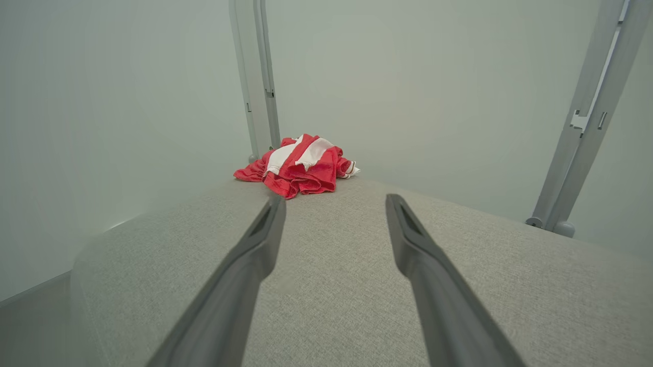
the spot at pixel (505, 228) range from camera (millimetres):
369
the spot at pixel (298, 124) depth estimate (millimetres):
1044
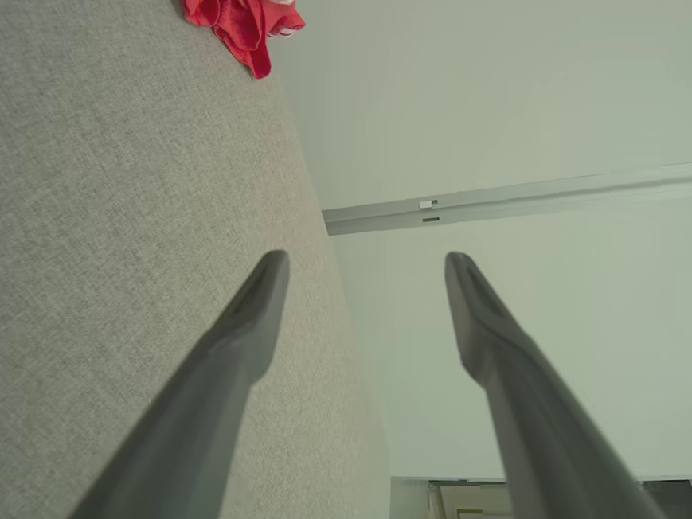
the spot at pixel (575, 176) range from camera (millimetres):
697
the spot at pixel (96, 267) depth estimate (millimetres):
165
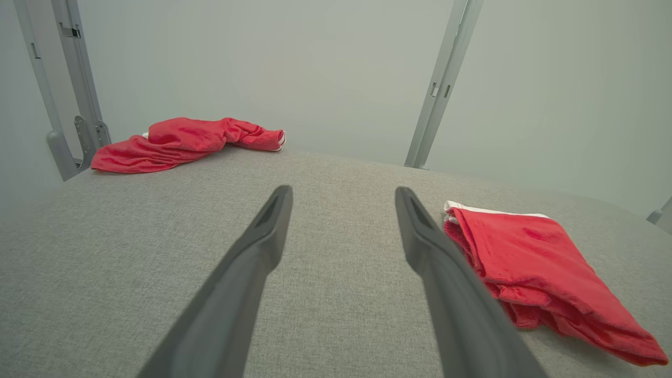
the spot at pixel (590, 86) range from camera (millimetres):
703
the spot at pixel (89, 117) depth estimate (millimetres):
752
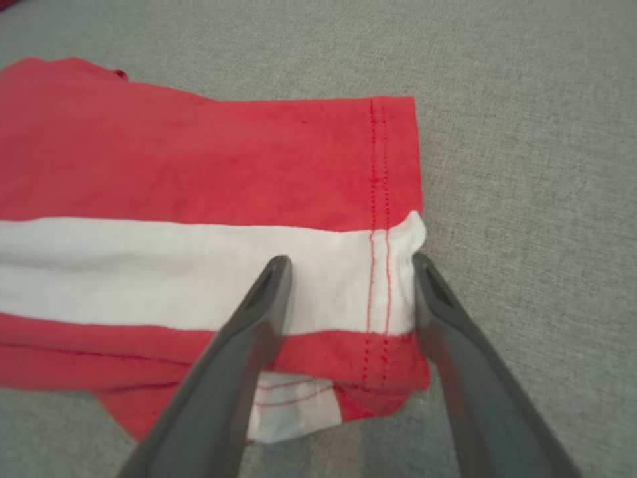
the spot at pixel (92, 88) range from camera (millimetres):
150
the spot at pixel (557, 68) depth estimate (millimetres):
156
